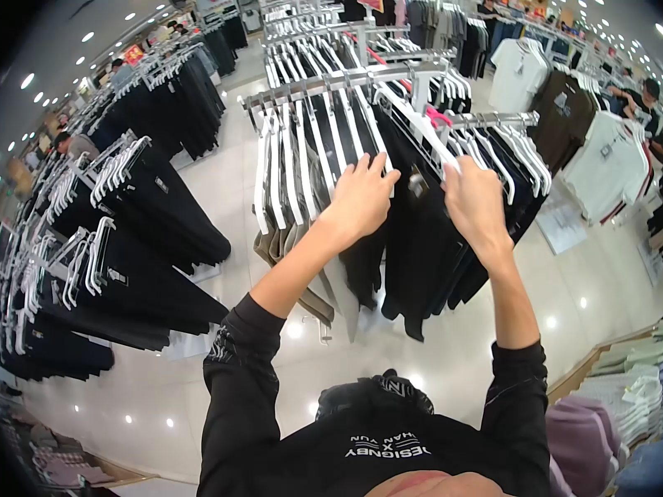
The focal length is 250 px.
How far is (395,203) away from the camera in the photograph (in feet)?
1.777

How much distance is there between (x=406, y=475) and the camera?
0.286 feet

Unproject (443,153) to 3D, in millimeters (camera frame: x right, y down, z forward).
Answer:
(158, -139, 320)

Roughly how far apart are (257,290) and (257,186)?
0.186m

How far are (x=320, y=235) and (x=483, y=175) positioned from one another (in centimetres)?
20.9

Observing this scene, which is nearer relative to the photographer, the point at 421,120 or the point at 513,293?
the point at 513,293

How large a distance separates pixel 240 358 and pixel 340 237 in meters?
0.207

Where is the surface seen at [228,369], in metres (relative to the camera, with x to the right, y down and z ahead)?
(-0.136, 0.154, 0.284)

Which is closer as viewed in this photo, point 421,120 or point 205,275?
point 421,120

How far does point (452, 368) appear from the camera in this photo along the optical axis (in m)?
1.365

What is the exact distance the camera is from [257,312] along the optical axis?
0.324 meters

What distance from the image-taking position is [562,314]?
47.65 inches

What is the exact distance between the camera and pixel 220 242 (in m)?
1.891

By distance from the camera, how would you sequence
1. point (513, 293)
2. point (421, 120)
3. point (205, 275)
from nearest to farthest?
point (513, 293) → point (421, 120) → point (205, 275)

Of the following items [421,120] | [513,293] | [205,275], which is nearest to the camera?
[513,293]

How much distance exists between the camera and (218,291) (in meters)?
1.928

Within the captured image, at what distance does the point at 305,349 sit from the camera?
1.615 metres

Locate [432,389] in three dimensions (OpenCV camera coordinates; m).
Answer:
(0.654, 0.937, 1.395)

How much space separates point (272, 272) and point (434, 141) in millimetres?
299

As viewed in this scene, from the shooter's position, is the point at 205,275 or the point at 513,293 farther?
the point at 205,275

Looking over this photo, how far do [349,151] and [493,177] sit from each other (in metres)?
0.268

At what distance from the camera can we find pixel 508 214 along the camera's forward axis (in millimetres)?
677

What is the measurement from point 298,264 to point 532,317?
0.338 m
